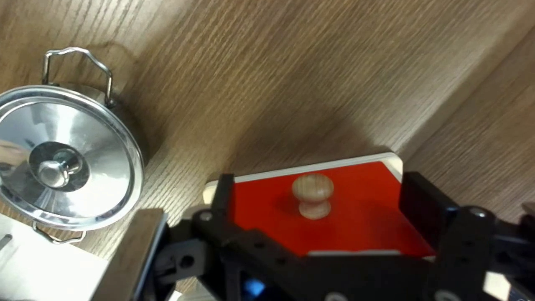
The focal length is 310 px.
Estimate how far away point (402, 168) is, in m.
0.230
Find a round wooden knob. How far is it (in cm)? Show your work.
Pixel: (312, 187)
Edges: (312, 174), (312, 219)
Size in the image = 219 - 174 = 45 px
Actual size ≈ 2.8 cm
Distance = focal length × actual size / size in the image = 310 × 2.8 / 45 = 19.3 cm
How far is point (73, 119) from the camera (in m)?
0.181
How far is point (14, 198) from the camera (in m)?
0.201
